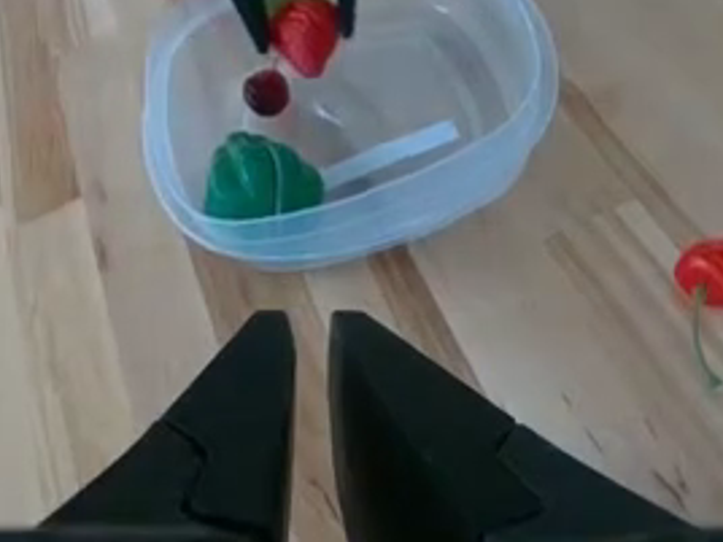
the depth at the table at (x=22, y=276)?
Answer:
40.5 cm
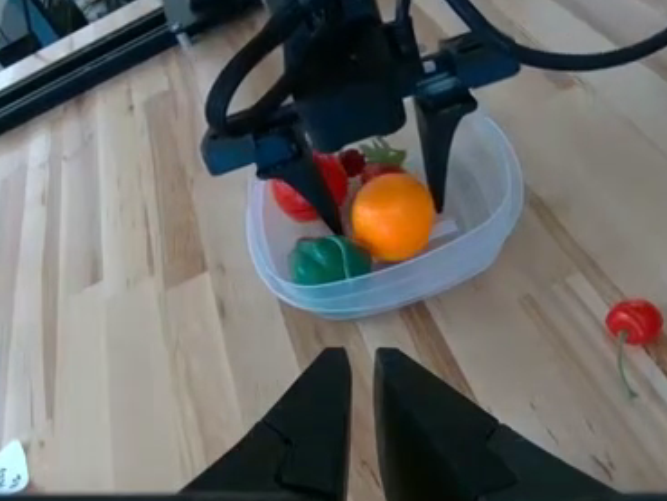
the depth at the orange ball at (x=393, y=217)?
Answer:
35.3 cm
